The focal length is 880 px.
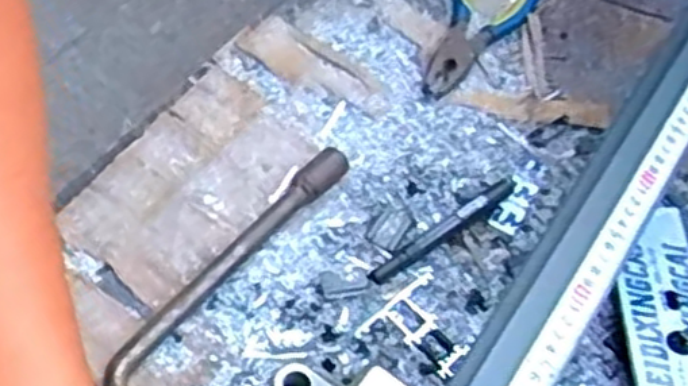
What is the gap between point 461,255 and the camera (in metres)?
0.639

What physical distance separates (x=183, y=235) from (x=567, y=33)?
0.391 meters

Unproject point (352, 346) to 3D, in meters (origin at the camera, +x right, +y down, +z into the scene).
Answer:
(0.004, 0.099, 0.580)

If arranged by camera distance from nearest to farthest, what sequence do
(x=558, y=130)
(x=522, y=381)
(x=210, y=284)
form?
(x=522, y=381) < (x=210, y=284) < (x=558, y=130)

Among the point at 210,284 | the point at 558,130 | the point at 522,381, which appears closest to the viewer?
the point at 522,381

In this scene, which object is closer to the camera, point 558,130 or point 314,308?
point 314,308

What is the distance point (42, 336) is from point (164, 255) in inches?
11.63

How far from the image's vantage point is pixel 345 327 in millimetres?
586

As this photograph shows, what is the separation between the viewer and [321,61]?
70.5cm

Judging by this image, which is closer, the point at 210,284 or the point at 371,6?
the point at 210,284

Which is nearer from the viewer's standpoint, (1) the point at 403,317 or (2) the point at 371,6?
(1) the point at 403,317

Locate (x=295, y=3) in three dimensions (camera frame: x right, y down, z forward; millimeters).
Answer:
(-41, -159, 729)

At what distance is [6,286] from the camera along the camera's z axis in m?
0.284

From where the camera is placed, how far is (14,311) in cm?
28.6

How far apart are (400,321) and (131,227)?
192 mm

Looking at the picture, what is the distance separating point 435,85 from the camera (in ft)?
2.368

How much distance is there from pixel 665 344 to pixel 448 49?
0.282m

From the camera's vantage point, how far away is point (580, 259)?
1.746 ft

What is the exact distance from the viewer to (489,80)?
748mm

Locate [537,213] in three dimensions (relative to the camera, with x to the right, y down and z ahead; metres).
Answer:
(0.139, 0.015, 0.673)

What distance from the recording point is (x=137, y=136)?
2.057 ft

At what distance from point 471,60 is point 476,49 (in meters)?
0.015

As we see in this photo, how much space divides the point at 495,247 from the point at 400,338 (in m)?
0.109
